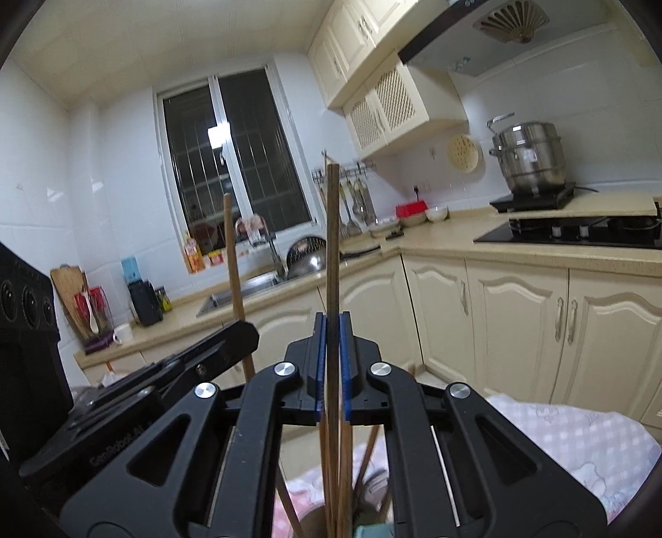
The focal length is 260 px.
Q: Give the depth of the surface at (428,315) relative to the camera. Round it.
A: 113cm.
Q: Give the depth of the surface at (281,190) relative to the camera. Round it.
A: 166cm.
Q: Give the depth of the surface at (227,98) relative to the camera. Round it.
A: 147cm.
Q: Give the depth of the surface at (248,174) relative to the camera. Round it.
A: 158cm.
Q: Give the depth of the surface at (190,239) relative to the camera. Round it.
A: 142cm.
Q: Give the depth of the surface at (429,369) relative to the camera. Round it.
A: 128cm.
